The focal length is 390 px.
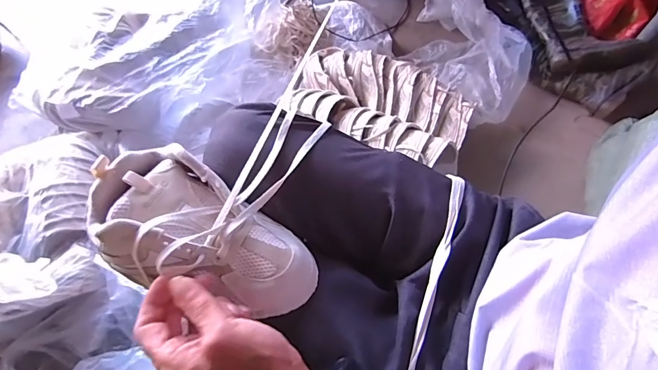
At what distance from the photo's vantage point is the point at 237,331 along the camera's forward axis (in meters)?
0.29

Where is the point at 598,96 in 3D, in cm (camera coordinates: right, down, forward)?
(72.4, -23.8, 99.7)

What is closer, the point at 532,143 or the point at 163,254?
the point at 163,254

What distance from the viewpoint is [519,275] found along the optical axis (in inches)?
13.07

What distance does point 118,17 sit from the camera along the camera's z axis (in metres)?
1.04

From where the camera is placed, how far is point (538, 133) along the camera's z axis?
997 mm

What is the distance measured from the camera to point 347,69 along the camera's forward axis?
3.236 feet

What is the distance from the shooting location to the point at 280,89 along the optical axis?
1086 mm

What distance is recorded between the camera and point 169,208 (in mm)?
367

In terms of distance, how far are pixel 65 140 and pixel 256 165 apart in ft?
2.52

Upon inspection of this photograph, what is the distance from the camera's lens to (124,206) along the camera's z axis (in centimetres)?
35.5

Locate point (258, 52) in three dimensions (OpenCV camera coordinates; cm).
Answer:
(-20.3, -38.7, 113.3)

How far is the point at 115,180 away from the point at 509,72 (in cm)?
97.5

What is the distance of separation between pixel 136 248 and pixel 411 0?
3.948 ft

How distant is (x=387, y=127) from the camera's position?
0.86 meters

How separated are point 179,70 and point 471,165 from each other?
778 millimetres

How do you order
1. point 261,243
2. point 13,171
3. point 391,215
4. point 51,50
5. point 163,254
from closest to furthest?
point 163,254
point 261,243
point 391,215
point 13,171
point 51,50

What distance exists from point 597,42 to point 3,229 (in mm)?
1498

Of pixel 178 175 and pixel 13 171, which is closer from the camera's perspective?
pixel 178 175

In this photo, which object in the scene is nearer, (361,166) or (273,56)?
(361,166)

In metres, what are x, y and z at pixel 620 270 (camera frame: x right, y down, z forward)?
(0.190, 0.055, 0.246)

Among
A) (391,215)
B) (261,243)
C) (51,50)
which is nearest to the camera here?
(261,243)

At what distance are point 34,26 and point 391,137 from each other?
1265 mm
